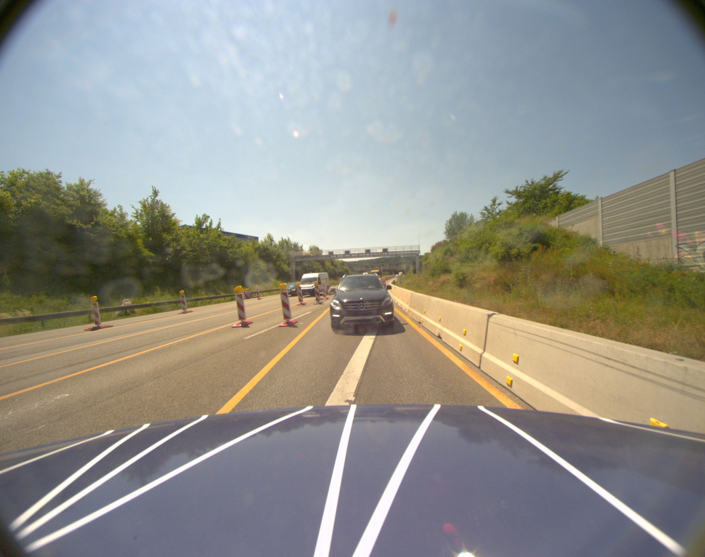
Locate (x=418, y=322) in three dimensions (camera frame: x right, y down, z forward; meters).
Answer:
(2.14, 1.36, 8.15)

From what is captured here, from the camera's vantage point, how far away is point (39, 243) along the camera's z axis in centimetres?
1869

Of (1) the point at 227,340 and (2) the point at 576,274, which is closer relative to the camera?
(1) the point at 227,340

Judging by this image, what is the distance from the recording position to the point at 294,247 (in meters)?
67.8

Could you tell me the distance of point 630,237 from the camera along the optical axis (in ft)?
43.7

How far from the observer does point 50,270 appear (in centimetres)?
1838

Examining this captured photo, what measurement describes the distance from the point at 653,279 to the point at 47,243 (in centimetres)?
3645

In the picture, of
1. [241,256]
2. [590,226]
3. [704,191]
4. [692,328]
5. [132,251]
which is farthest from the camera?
[241,256]

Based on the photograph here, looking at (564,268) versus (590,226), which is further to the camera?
(590,226)

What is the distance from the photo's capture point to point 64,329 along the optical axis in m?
13.3

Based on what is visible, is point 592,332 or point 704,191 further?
point 704,191

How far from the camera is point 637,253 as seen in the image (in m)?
13.0

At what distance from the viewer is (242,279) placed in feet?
130

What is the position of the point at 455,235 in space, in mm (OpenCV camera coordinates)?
(18366, -8117, 44479)

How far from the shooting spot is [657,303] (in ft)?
26.6

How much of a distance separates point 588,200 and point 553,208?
2.91m

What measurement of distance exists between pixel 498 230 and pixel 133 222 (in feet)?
128

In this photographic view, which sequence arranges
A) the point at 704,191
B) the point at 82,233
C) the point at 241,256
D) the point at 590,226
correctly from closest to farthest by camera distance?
the point at 704,191
the point at 590,226
the point at 82,233
the point at 241,256

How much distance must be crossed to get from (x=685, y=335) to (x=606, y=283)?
5.57m

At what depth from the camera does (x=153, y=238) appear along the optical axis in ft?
89.3

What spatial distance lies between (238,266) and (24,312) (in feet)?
75.9

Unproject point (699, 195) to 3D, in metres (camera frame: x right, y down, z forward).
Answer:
(14.25, -3.52, 10.20)

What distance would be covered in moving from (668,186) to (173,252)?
37791mm
